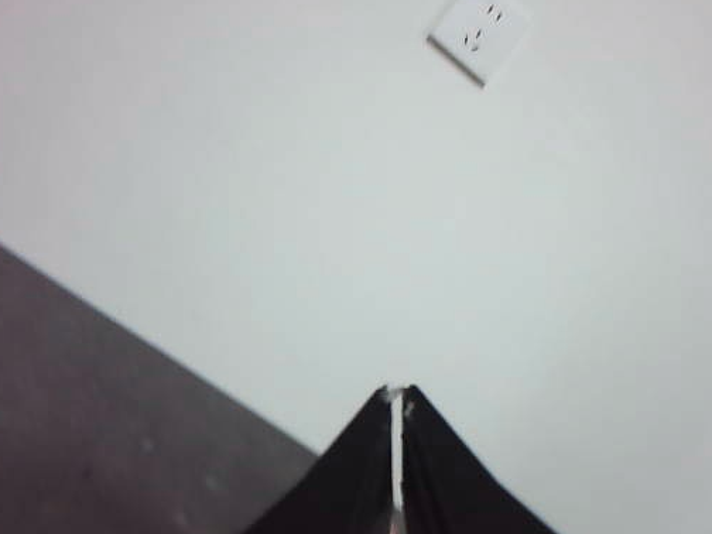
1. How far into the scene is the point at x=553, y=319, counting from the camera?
30.9in.
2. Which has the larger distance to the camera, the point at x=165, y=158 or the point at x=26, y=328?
The point at x=165, y=158.
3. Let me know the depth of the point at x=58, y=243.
28.5in.
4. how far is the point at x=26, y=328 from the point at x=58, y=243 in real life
6.0in.
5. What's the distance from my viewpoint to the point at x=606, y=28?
30.0in.
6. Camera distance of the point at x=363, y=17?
29.1in.
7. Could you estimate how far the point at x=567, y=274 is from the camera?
30.9in.
